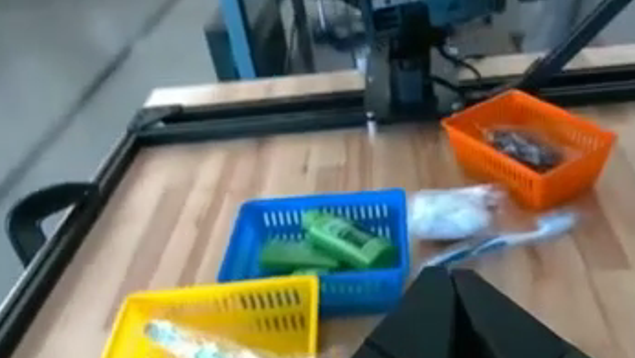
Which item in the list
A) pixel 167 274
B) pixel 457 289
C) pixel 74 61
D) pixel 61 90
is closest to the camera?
pixel 457 289

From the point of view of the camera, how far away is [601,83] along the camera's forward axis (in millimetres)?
753

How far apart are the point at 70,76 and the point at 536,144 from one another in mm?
3205

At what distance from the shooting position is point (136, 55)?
3459 mm

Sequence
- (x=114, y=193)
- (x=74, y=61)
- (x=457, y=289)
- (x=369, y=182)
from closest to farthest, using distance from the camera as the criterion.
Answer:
1. (x=457, y=289)
2. (x=369, y=182)
3. (x=114, y=193)
4. (x=74, y=61)

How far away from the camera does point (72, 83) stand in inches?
128.65

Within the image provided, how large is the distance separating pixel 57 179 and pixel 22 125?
63.7 centimetres

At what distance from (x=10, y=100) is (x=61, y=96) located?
0.954 feet

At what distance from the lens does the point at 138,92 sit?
305.6cm

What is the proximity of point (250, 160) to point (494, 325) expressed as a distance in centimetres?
69.4

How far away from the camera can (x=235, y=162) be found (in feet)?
2.504

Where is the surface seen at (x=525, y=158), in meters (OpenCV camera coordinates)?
(0.212, -0.021, 0.585)

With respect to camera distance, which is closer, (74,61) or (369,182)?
(369,182)

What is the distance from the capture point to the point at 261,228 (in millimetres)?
578

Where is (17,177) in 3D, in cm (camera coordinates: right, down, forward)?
(-116.8, -0.3, 250.7)

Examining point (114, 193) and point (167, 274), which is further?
point (114, 193)

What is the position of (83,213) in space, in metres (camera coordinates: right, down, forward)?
(-0.253, 0.039, 0.688)

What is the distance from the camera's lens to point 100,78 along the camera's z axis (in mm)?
3284

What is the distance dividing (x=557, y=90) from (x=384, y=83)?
22.7cm

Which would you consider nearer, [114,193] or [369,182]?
[369,182]

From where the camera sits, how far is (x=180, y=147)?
82.1 cm

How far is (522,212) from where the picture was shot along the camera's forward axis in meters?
0.573

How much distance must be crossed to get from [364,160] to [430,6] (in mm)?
224
